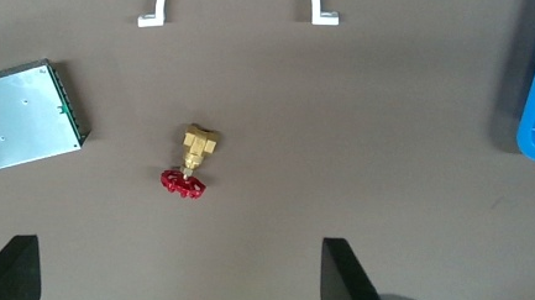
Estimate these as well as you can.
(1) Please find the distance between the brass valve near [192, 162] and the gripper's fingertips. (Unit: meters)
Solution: It's 0.362 m.
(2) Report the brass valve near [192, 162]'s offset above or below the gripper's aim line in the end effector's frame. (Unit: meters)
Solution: You'd move 0.056 m down.
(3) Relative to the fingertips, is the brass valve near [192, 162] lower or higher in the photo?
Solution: The brass valve near [192, 162] is higher in the photo.
